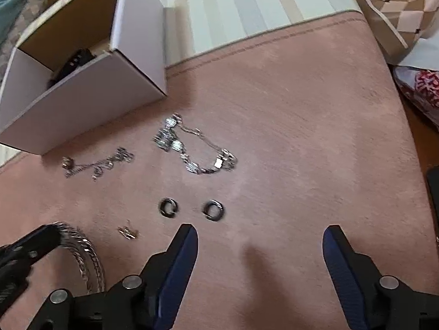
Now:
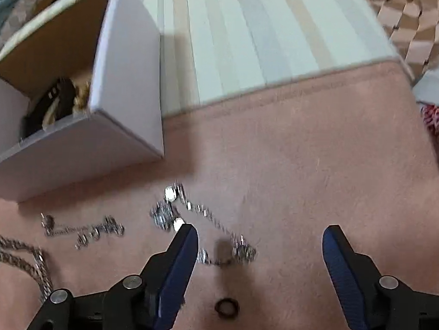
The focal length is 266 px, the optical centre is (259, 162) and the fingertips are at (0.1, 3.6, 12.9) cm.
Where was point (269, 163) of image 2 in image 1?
[250, 93]
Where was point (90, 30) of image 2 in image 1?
[103, 14]
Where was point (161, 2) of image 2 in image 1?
out of view
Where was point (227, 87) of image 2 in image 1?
[216, 42]
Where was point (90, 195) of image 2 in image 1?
[105, 135]
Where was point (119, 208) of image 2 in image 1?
[128, 140]
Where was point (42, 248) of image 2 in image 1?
[62, 187]
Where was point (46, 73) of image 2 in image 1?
[66, 50]
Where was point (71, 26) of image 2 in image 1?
[87, 8]
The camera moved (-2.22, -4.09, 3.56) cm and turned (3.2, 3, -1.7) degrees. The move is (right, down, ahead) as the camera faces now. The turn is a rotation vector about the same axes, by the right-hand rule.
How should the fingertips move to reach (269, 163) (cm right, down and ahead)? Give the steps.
Same point in image 1: (250, 93)
Lens distortion: small
Without the rotation = (250, 93) rotated by (-3.2, -3, 1.7) degrees = (238, 108)
Parallax in y = 108 - 163 = -55 px
Pixels from centre = 108 - 162 = -54 px
Depth = (focal length × move down - pixels from centre × move ahead) / parallax = (266 × (-4.09) - (-54) × 3.56) / (-55) = (-1087.94 - (-192.24)) / (-55) = -895.7 / (-55) = 16.3 cm
Right of the camera = (x - centre x) × depth / focal length = (269 - 259) × 16.3 / 266 = 0.6 cm
Down from the camera = (y - centre y) × depth / focal length = (163 - 162) × 16.3 / 266 = 0.1 cm
Offset = (right, down, depth) - fingertips = (0.6, 0.1, 16.3) - (0.1, 3.6, 12.9) = (0.5, -3.5, 3.4) cm
Would closing now pinch that exact spot? no
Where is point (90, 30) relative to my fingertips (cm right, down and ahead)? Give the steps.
Same point in image 1: (103, 14)
Lens distortion: too large to triangulate
Estimated depth ≈ 16.7 cm
Right of the camera ≈ -14.0 cm
Down from the camera ≈ -10.8 cm
Offset = (right, down, depth) - fingertips = (-14.0, -10.8, 16.7) - (0.1, 3.6, 12.9) = (-14.1, -14.4, 3.8) cm
Would closing now pinch that exact spot? no
